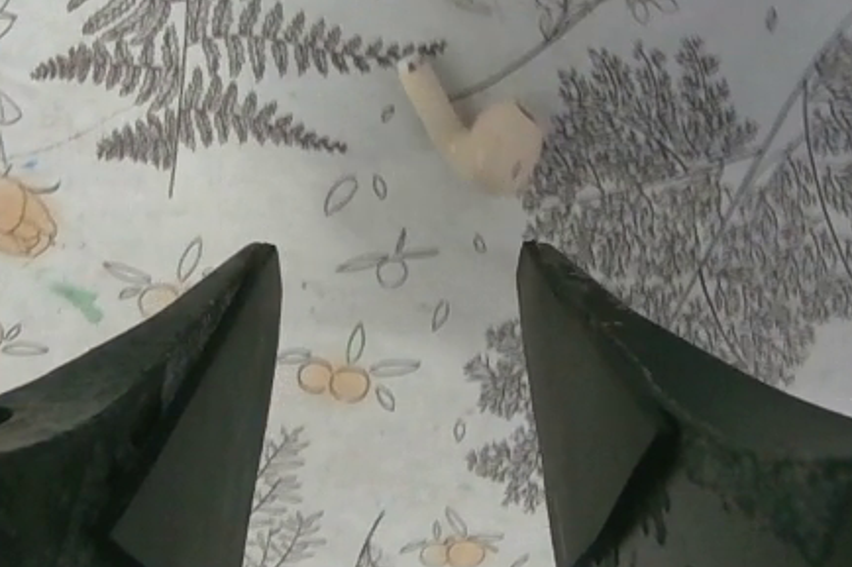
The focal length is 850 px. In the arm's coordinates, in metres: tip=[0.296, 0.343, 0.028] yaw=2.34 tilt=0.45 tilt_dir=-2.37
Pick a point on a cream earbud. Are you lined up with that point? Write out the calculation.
Cream earbud: pixel (489, 150)
Spot straight below the gripper: (399, 198)
Offset right in the image ≈ 0.018 m
Offset up in the image ≈ 0.010 m
Image right, in the arm's axes = (cos(yaw), sin(yaw)) = (cos(2.34), sin(2.34)) = (-0.696, 0.718)
Image up, in the arm's axes = (-sin(yaw), cos(yaw)) = (-0.718, -0.696)
Move = offset right × image right + offset up × image up = 0.018 × (-0.696, 0.718) + 0.010 × (-0.718, -0.696) = (-0.020, 0.006) m
Target = tip + move = (0.296, 0.343) + (-0.020, 0.006) = (0.276, 0.349) m
Distance to move = √((-0.020)² + 0.006²) = 0.021 m
Lined up (within 0.02 m)? 0.021 ≥ 0.02, so no
